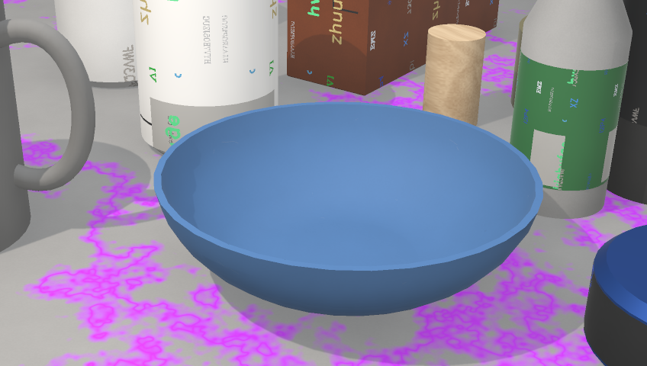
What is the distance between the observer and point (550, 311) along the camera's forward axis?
1.267 feet

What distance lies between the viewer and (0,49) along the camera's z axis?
1.304 feet

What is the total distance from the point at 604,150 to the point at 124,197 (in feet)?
0.754

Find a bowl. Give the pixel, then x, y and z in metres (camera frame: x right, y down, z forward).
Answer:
(347, 204), at (0.011, 0.010, 0.454)

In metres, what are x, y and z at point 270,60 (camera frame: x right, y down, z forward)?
(-0.027, -0.064, 0.499)

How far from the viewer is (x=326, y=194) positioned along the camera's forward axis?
1.498 ft

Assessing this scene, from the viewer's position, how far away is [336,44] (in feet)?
1.965

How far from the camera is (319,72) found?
61.4 centimetres

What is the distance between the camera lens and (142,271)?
408mm

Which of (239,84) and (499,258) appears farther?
(239,84)

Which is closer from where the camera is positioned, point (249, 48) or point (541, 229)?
point (541, 229)

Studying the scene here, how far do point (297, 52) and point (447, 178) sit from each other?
205mm

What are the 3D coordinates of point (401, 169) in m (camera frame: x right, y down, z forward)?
(0.037, -0.006, 0.459)

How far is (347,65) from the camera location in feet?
1.966

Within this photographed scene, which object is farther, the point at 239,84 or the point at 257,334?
the point at 239,84

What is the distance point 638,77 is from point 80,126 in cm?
25.7

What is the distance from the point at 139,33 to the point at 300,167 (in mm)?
111

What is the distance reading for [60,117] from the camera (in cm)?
56.0
